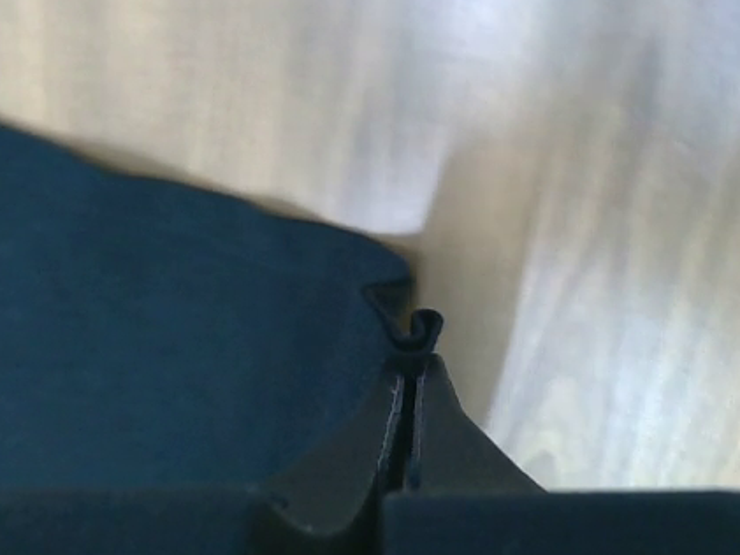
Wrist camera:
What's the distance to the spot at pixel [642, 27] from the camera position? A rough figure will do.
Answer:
0.18 m
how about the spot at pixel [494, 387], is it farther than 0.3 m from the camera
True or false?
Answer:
false
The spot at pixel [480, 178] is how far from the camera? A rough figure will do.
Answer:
0.20 m
